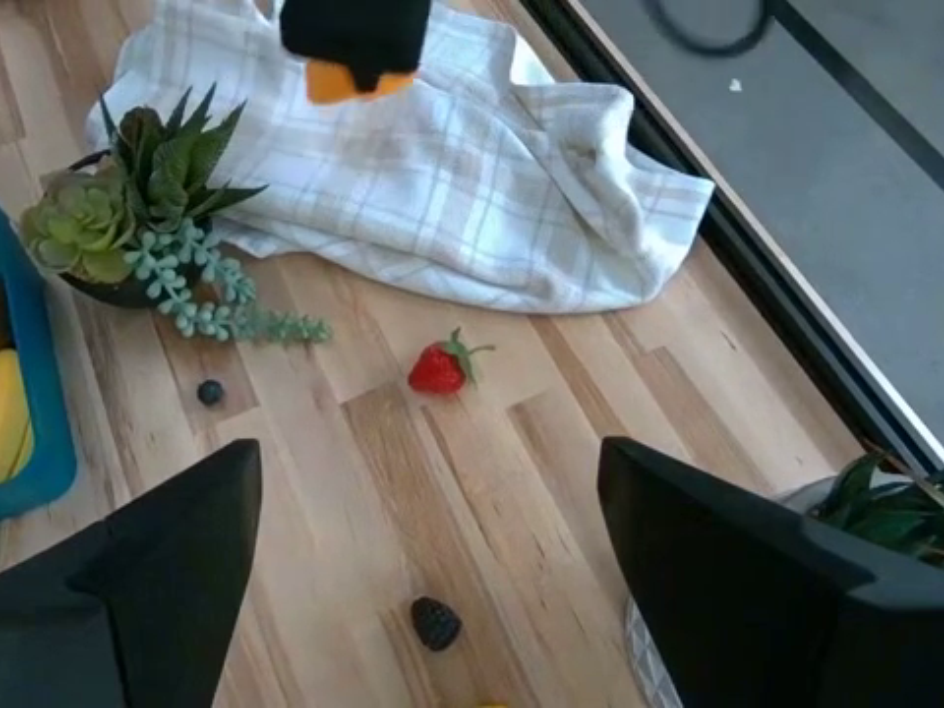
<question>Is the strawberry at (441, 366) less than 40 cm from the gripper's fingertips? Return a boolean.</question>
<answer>true</answer>
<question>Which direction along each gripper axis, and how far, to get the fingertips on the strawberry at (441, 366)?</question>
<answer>right: 2.5 cm / down: 8.1 cm / forward: 25.3 cm</answer>
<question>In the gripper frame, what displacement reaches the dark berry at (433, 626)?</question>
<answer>right: 1.7 cm / down: 19.0 cm / forward: 16.3 cm</answer>
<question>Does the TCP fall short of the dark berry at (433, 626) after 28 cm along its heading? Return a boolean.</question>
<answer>false</answer>
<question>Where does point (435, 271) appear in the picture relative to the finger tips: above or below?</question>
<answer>above</answer>
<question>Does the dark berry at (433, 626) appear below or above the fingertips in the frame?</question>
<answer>below</answer>
